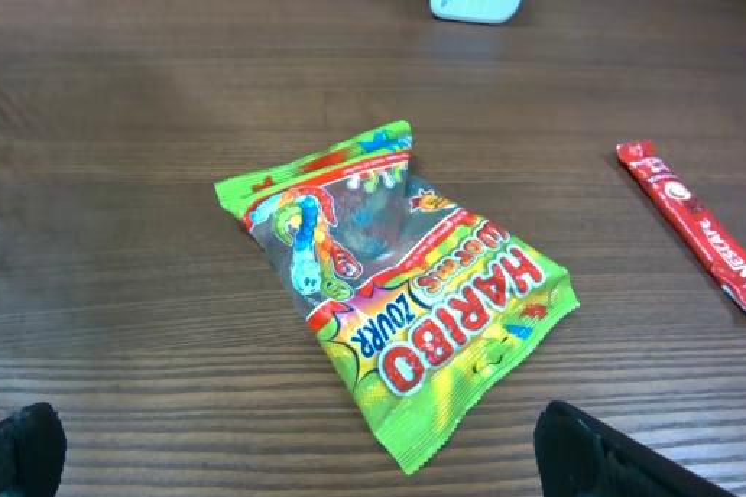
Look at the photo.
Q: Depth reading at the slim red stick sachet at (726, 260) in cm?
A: The camera is 30.4 cm from the slim red stick sachet.
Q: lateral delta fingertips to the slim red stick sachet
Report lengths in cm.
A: 27.7 cm to the right or so.
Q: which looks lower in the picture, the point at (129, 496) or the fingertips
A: In the picture, the point at (129, 496) appears lower than the fingertips.
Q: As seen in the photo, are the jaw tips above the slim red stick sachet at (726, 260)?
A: No.
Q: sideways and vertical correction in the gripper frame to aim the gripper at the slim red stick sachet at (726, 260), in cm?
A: The alignment correction needed for the slim red stick sachet at (726, 260) in the gripper's frame is 27.7 cm to the right and 6.2 cm down.
